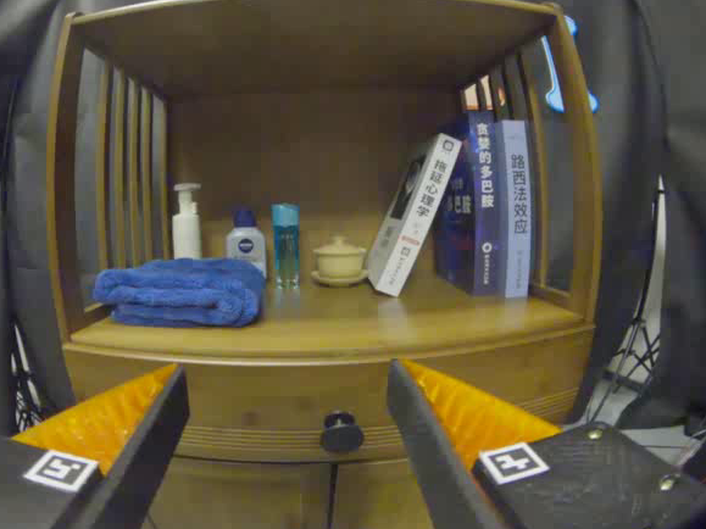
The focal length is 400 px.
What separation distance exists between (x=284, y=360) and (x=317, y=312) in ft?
0.43

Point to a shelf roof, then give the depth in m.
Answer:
(311, 24), 0.369 m

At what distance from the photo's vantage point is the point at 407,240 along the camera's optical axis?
53.0 cm

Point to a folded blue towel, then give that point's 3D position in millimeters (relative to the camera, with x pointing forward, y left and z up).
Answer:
[179,294], at (380, 174, -39)

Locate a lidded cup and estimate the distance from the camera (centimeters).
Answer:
(338, 259), 59.1 centimeters

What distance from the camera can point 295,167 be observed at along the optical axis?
0.66 meters

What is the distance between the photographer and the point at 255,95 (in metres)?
0.63

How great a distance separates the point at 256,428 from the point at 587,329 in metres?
0.35

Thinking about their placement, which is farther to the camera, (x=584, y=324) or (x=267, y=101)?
(x=267, y=101)

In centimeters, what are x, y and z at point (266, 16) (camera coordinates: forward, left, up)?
(33.8, 8.2, 30.0)

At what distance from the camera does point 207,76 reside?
0.51 meters

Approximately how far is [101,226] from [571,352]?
55.0 cm

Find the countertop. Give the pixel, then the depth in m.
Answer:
(343,321), 0.434 m

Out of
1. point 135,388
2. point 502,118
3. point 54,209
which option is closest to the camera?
point 135,388

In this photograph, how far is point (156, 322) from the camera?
1.265 feet

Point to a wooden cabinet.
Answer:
(329, 373)

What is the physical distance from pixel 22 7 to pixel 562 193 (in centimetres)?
125.3

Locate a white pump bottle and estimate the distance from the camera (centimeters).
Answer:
(187, 223), 57.7 centimeters

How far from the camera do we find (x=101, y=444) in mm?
81

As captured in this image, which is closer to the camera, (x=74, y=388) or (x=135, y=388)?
(x=135, y=388)

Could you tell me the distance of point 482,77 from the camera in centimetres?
56.0

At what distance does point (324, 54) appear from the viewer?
0.47 meters

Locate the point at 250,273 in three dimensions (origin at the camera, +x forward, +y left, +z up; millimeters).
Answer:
(468, 122, -14)
